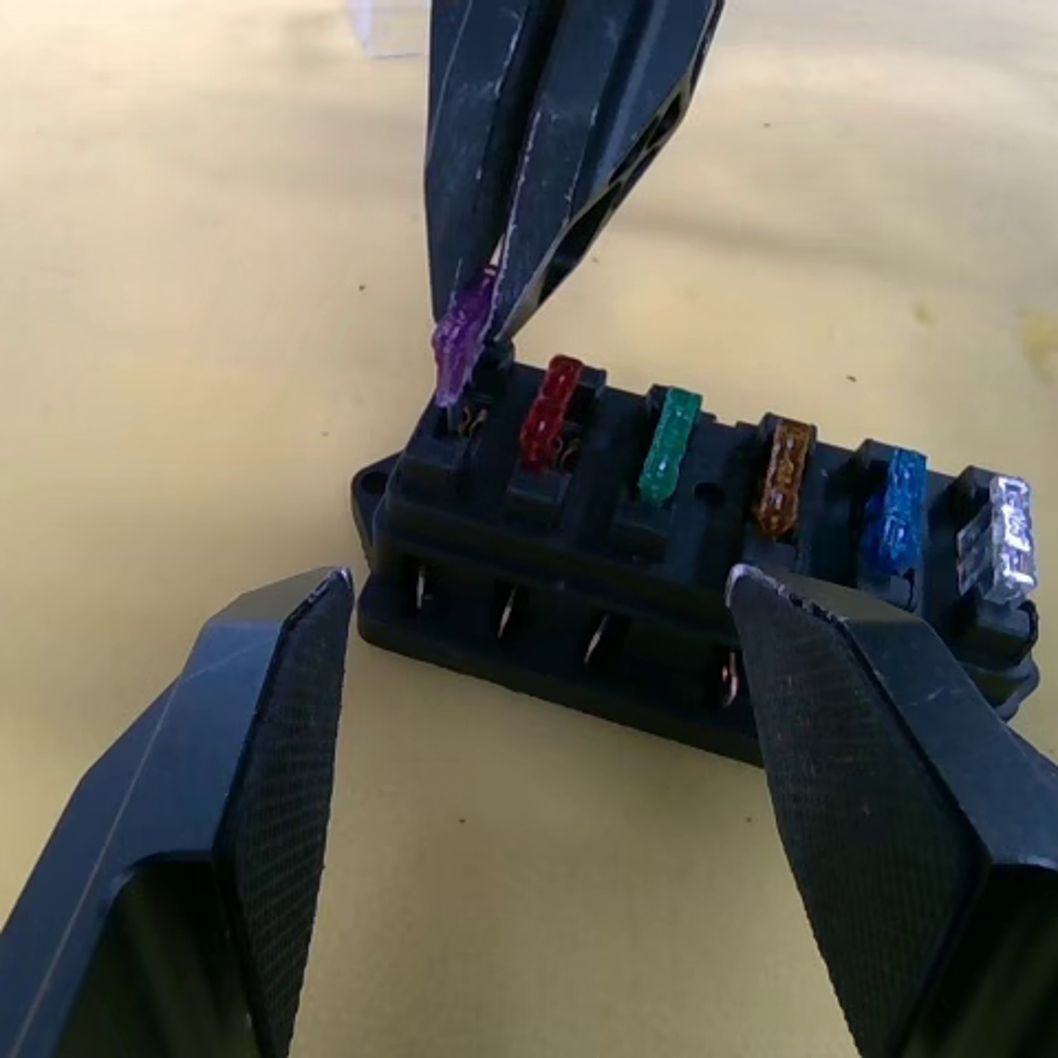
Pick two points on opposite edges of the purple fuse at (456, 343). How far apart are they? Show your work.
Real span: about 1.7 cm
Edge pixels: (442, 407), (470, 287)
Apparent span = sqrt((470 - 442)^2 + (407 - 287)^2) = 123 px
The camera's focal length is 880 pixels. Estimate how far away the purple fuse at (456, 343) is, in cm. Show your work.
Depth = focal length * real span / apparent span = 880 * 1.7 / 123 = 12.2 cm
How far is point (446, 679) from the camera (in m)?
0.138
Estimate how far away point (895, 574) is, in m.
0.117
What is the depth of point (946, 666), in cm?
6.9
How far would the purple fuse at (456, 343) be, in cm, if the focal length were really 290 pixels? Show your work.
Depth = focal length * real span / apparent span = 290 * 1.7 / 123 = 4.0 cm
